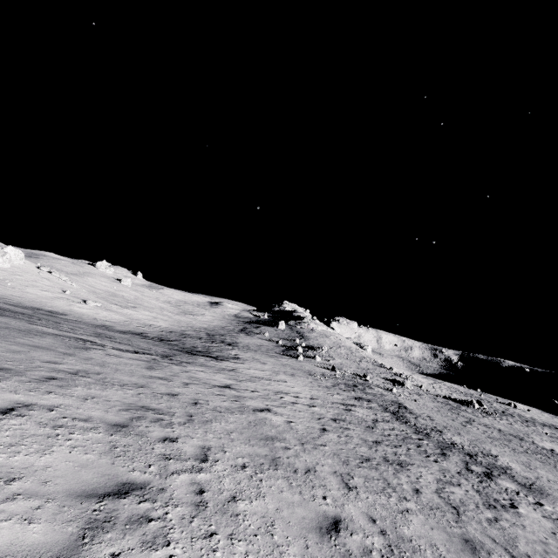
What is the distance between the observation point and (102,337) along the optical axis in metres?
18.4

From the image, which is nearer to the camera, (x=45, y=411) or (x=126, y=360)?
(x=45, y=411)

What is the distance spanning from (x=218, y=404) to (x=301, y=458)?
4260mm

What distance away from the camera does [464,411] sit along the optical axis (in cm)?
4125

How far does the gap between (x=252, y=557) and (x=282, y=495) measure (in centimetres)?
223

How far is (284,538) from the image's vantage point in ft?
15.8

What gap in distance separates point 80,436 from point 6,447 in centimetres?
130

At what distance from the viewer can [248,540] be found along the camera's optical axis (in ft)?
14.6

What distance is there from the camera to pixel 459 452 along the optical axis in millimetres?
16859

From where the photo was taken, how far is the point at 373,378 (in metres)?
50.9

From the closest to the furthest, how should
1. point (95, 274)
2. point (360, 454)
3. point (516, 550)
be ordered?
point (516, 550) → point (360, 454) → point (95, 274)

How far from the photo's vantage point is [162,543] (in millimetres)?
3814

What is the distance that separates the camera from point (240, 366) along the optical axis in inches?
1033

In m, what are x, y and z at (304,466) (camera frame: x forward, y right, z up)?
(8.20, 0.76, -5.50)

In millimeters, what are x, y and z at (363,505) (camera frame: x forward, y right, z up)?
(7016, 2116, -5689)

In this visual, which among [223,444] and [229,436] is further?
[229,436]

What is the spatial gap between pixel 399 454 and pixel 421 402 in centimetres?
2989

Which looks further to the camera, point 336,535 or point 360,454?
point 360,454

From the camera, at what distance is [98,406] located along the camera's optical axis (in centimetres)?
737

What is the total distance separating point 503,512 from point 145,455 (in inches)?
485

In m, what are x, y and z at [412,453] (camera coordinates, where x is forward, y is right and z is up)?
(13.70, 6.57, -8.59)

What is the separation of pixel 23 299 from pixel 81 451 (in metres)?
36.5

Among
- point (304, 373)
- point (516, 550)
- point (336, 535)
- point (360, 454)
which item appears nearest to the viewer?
point (336, 535)
